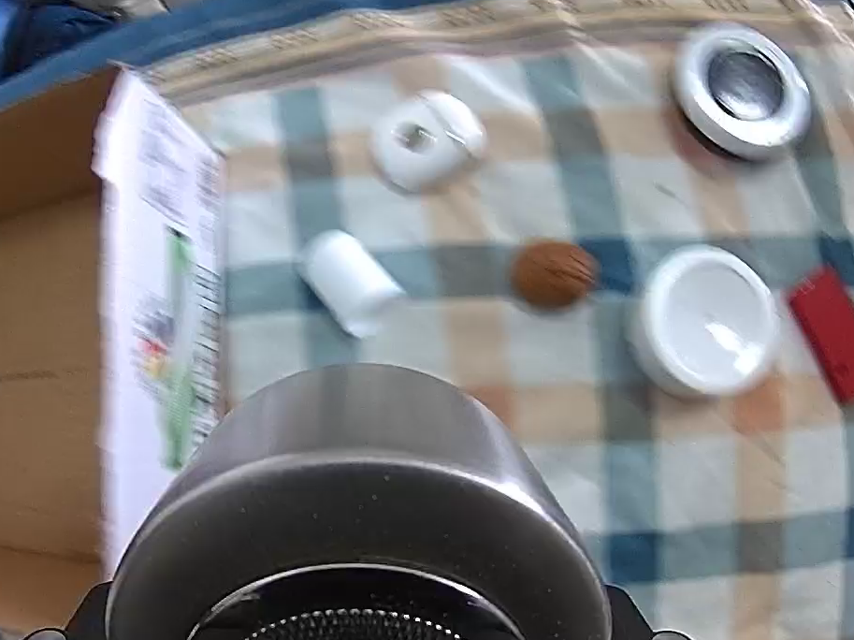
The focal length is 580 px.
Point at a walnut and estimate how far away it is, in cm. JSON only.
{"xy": [554, 274], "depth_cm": 24.1}
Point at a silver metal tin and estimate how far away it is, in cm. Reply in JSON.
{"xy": [357, 586], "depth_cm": 6.7}
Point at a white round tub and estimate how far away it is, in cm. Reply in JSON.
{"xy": [708, 319], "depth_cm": 21.4}
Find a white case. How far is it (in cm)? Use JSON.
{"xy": [427, 141], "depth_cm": 26.4}
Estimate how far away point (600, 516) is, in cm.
24.7
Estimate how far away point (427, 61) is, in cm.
27.5
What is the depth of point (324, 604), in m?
0.067
